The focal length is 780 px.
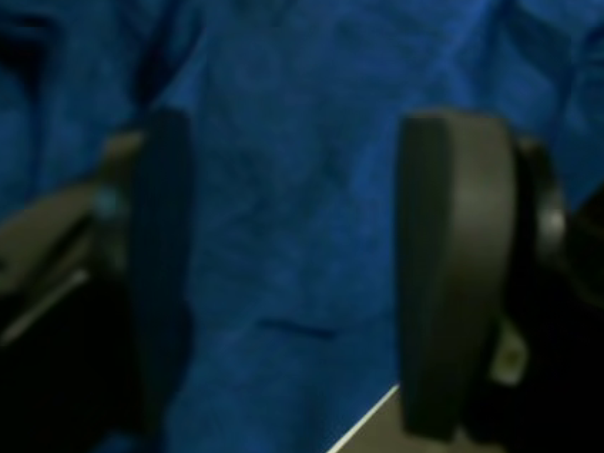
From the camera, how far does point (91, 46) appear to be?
0.162m

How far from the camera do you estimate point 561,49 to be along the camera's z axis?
0.264 metres

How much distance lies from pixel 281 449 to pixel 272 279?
0.142 ft

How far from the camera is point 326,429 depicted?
21.1cm

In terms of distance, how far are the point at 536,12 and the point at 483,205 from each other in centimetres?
19.4

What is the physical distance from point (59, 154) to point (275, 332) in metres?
0.074

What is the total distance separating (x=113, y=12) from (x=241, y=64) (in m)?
0.035

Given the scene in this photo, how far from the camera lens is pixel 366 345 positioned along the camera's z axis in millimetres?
217

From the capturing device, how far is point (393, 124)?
0.216 m

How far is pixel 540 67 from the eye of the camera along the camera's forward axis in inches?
10.10

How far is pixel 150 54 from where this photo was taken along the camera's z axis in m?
0.174

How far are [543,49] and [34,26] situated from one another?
172 millimetres

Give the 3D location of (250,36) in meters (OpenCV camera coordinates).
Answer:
(-0.013, -0.047, 0.190)

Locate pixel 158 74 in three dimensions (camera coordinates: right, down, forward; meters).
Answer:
(-0.033, -0.035, 0.175)

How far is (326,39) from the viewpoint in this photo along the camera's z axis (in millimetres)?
203

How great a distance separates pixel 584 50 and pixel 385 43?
10.4 centimetres

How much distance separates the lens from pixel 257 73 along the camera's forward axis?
19.3 centimetres

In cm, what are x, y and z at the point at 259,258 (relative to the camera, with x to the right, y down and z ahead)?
(-1.0, 0.8, 19.5)
